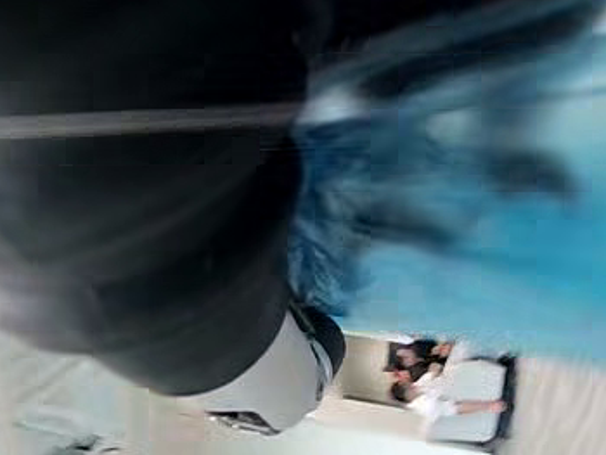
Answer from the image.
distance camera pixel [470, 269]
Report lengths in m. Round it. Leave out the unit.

0.09

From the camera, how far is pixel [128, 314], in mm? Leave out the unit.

74

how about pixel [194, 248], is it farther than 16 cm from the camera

No.

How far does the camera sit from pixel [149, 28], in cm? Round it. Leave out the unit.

6

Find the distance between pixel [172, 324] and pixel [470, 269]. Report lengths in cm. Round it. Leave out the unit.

5

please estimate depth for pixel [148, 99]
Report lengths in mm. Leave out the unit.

64

